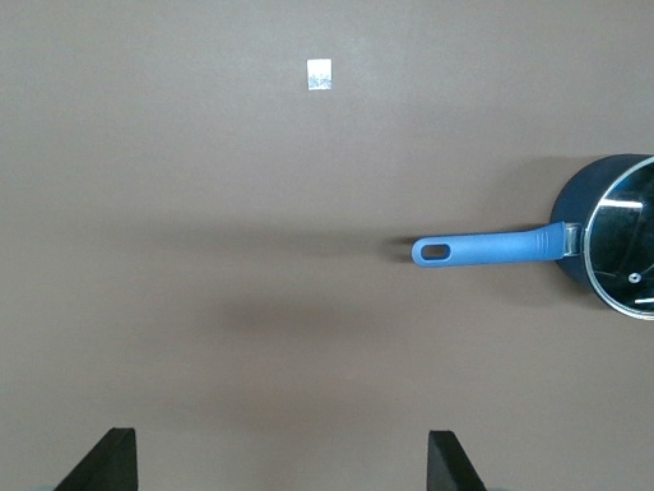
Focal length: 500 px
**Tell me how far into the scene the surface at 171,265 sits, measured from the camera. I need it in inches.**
22.1 in

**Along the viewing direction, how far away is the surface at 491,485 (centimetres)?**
64.3 cm

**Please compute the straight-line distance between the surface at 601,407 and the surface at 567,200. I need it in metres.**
0.282 m

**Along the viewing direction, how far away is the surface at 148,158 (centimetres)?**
53.2 cm

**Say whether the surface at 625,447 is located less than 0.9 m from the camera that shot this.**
Yes

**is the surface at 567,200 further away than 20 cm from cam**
Yes

